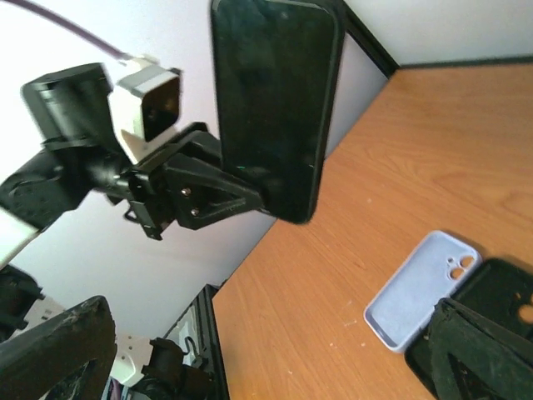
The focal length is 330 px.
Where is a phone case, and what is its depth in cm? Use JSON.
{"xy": [398, 312], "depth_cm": 40.1}
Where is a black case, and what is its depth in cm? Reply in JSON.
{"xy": [498, 287], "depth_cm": 32.9}
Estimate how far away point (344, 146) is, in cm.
73.9
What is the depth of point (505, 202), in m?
0.378
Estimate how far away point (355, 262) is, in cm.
51.3
